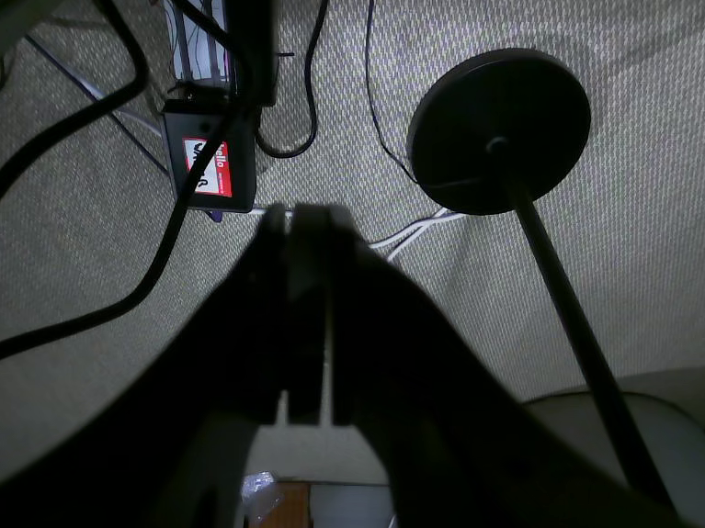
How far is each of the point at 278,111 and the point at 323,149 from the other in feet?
0.232

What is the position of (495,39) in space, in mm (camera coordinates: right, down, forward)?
(146, -231, 543)

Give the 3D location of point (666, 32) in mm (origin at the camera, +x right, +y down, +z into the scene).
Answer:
(319, -236, 548)

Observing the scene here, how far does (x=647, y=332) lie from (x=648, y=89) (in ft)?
1.542

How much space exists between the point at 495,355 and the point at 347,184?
0.465 meters

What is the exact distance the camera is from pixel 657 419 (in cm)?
105.6

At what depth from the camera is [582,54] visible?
0.558 m

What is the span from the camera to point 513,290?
0.811m

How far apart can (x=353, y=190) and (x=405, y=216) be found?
3.33 inches

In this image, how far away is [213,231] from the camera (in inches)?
27.79

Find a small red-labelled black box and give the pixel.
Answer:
(217, 167)

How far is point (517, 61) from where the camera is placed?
544 mm

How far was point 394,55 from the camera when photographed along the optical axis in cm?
55.0

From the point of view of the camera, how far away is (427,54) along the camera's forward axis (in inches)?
21.70

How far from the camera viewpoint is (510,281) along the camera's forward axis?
0.797 meters
